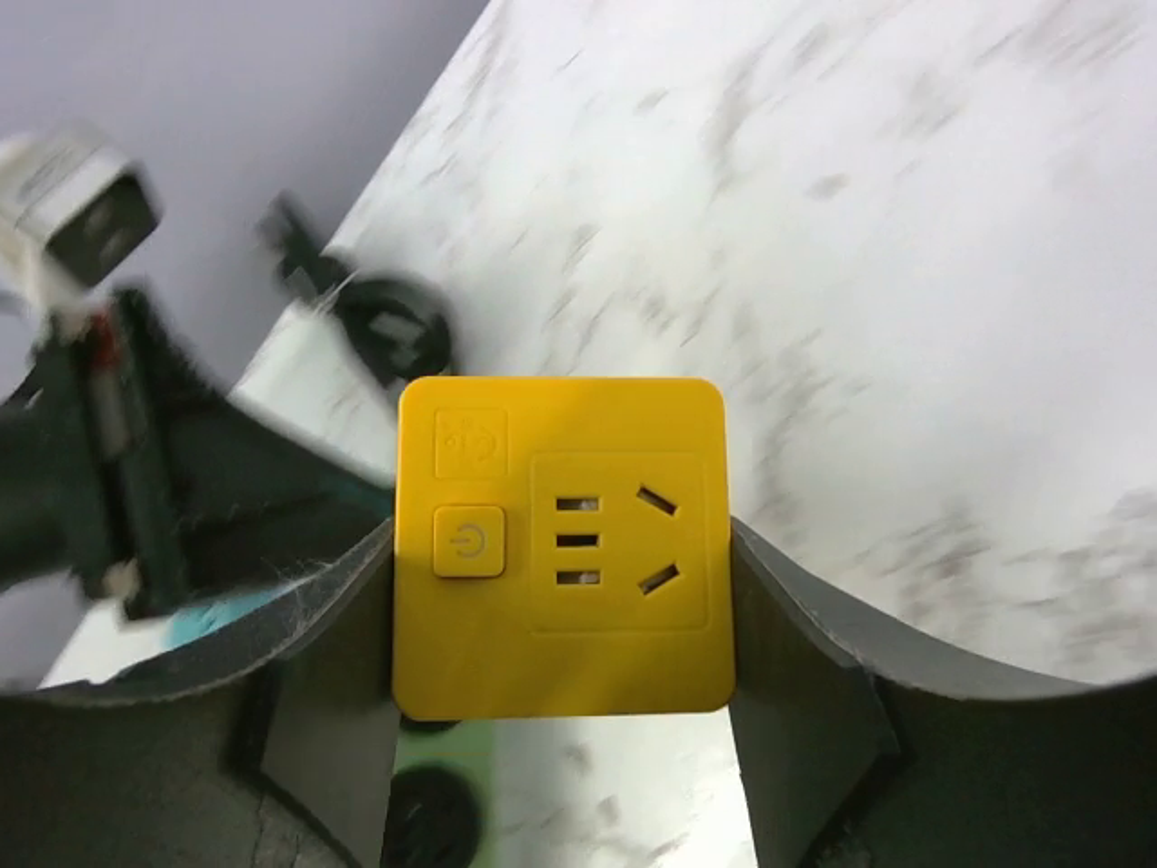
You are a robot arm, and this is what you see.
From the image, the width of the square yellow plug at pixel 564,523 is estimated at 5.8 cm.
